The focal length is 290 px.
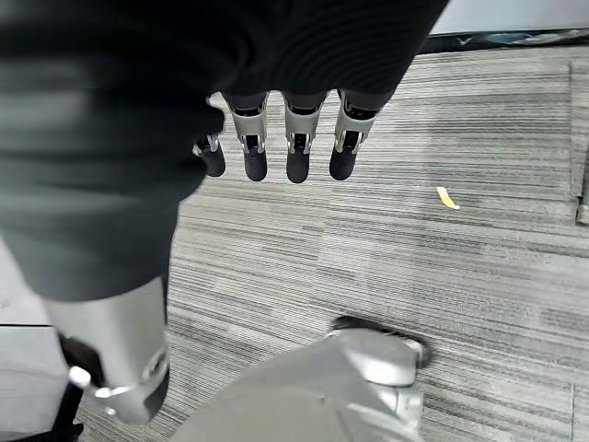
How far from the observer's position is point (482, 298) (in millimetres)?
560

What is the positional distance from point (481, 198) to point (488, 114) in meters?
0.20

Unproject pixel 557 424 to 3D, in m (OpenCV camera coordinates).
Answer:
(0.475, 0.323, 0.478)

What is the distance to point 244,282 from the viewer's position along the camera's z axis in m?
0.74

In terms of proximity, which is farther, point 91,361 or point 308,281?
point 308,281

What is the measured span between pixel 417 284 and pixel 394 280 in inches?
1.77

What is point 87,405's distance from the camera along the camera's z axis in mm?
781

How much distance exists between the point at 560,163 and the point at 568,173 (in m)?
0.03

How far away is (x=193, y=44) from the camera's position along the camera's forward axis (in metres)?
0.05

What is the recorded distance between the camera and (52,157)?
4.0 cm

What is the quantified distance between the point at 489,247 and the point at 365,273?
244 millimetres

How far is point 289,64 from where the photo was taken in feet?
0.24

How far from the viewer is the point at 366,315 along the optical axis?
0.62 meters

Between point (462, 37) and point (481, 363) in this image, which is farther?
point (462, 37)

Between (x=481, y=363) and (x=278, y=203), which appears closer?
(x=481, y=363)

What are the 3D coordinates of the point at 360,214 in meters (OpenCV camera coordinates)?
(0.193, -0.048, 0.683)

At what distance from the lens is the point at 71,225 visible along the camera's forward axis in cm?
4.3
